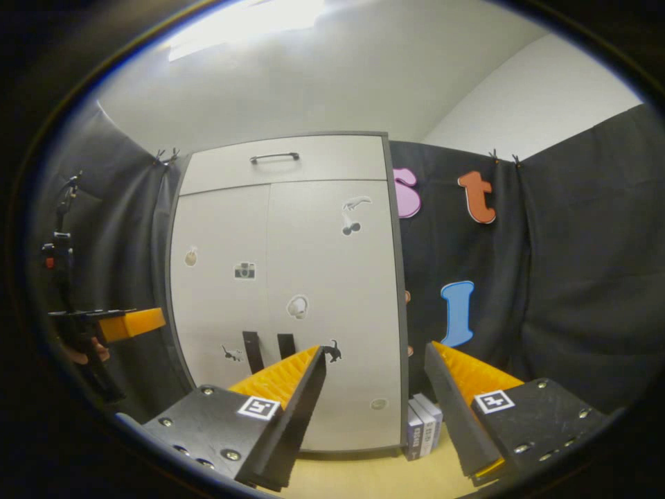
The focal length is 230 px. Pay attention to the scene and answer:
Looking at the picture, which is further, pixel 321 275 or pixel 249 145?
pixel 249 145

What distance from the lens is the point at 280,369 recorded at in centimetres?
11.2

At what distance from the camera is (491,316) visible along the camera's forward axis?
759mm

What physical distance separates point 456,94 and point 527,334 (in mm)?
2342

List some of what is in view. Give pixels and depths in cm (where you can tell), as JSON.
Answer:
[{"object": "grey shoe cabinet", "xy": [286, 291], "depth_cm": 43.2}, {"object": "wooden floor", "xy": [370, 475]}]

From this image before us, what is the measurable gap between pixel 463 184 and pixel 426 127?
5.804 ft

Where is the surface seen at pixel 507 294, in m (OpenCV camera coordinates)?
(0.761, 0.225, 0.745)

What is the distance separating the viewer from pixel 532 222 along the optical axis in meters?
0.756

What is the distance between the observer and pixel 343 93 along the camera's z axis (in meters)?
1.654

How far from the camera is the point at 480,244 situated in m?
0.802

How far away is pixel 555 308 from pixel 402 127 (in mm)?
2431

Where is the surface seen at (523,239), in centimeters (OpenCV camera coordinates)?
(88.1, -6.2, 76.3)

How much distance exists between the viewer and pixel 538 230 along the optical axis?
0.717 metres

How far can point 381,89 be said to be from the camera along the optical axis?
61.93 inches

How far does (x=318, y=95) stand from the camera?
5.498ft

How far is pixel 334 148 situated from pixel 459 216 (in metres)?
0.627

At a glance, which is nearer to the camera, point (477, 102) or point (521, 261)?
point (521, 261)

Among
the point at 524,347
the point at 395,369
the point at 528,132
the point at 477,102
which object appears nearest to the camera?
the point at 395,369
